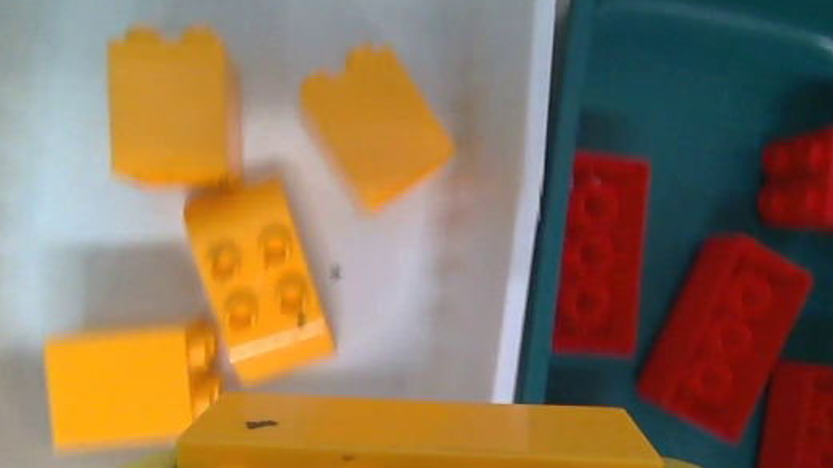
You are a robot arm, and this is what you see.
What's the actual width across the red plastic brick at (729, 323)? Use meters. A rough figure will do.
0.04 m
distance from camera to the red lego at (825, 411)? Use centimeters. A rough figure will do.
22 cm
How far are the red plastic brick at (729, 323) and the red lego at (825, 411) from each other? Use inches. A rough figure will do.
2 in
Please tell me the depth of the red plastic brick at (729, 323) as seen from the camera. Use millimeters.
215 mm
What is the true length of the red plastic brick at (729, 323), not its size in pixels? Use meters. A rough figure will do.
0.06 m
